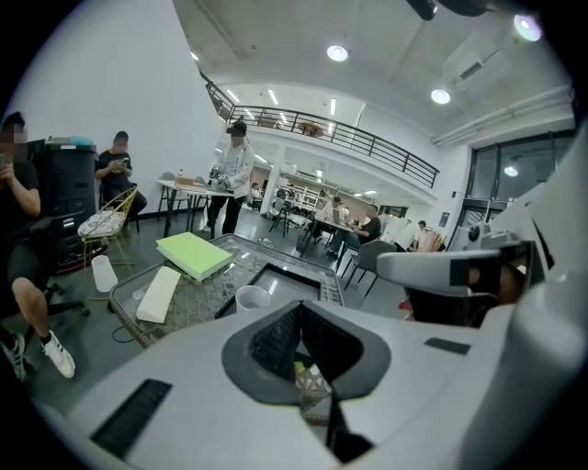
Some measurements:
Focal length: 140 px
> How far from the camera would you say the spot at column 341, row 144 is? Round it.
About 396 centimeters.
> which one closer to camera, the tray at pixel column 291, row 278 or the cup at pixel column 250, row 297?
The nearer one is the cup.
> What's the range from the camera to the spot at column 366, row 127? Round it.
That's 372 centimeters.
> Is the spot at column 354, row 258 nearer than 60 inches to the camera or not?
nope
